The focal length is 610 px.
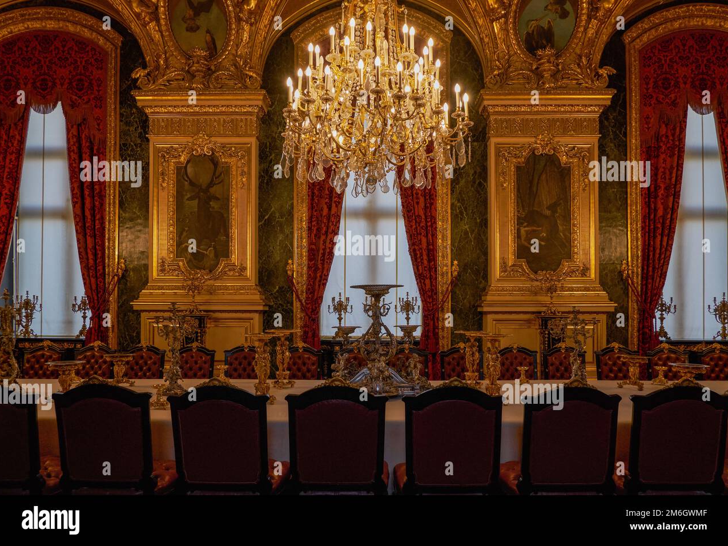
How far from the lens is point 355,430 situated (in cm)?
303

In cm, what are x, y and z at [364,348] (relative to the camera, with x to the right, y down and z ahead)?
(0, 52, 423)

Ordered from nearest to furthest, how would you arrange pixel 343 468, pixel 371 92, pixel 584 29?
pixel 343 468 < pixel 371 92 < pixel 584 29

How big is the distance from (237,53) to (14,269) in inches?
157

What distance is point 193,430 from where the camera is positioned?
306cm

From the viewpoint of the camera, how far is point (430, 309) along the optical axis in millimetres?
7625

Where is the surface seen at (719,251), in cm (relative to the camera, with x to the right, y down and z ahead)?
(455, -27, 787)

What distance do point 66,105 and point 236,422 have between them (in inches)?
250

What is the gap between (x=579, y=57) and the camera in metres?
7.39

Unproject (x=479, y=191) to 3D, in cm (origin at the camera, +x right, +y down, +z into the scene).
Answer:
(147, -104, 781)

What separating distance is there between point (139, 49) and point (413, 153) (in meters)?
4.62

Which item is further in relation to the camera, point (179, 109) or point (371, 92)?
point (179, 109)

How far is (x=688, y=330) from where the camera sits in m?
7.81

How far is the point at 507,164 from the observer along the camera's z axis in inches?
293

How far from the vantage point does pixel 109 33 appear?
779cm

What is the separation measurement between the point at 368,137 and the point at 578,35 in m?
3.98

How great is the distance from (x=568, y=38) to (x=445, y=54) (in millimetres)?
1500

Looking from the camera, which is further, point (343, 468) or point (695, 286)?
point (695, 286)

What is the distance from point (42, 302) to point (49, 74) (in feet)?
9.49

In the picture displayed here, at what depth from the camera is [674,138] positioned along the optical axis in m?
7.69

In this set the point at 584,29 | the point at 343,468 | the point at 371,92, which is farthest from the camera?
the point at 584,29

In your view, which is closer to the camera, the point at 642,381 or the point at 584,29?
the point at 642,381

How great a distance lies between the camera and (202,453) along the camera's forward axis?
3073 mm
